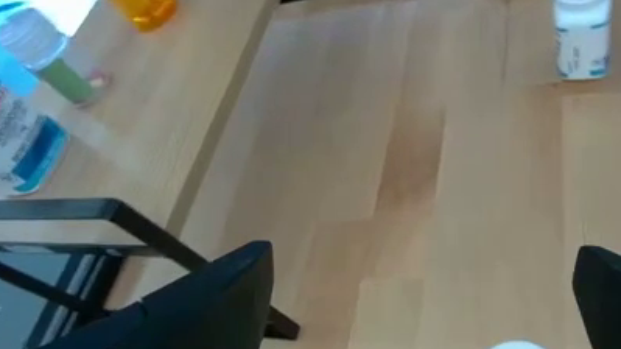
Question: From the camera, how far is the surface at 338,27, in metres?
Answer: Its depth is about 0.559m.

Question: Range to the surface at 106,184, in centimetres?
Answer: Roughly 31.2cm from the viewpoint.

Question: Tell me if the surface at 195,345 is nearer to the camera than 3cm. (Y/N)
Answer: N

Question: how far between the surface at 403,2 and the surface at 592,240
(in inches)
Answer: Somewhere around 13.0in.

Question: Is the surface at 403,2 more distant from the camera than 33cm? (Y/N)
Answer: Y

